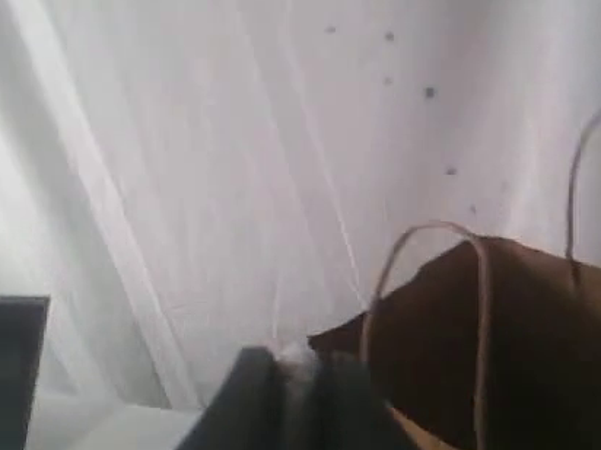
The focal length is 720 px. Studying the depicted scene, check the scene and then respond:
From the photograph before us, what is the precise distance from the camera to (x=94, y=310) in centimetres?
109.4

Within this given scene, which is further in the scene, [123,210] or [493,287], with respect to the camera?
[123,210]

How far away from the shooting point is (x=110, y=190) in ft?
3.069

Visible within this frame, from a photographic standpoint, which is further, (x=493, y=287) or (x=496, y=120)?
(x=496, y=120)

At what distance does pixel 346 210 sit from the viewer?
756 millimetres

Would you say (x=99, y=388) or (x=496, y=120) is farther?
(x=99, y=388)

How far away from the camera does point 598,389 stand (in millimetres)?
452

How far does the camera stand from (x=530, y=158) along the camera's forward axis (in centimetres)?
62.3

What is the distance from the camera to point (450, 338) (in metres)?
0.460

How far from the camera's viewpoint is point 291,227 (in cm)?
80.8

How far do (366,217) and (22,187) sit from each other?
1.800 ft

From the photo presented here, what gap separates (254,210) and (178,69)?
0.178 metres

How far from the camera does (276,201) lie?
2.624 feet

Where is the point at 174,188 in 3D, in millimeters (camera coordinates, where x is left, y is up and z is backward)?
(154, 44, -873)

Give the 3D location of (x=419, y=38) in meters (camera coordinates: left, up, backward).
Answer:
(-0.103, 0.162, -0.622)

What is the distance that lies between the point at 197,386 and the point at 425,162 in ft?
1.803

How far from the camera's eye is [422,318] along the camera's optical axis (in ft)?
1.470

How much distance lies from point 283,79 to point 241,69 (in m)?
0.050

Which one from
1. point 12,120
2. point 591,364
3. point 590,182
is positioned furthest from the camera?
point 12,120

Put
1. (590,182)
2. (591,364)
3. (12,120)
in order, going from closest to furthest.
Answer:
(591,364) < (590,182) < (12,120)

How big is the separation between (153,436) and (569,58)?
2.078 ft

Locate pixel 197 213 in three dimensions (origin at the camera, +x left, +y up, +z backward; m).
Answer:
(0.125, 0.014, -0.873)

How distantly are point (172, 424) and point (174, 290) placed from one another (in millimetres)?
178
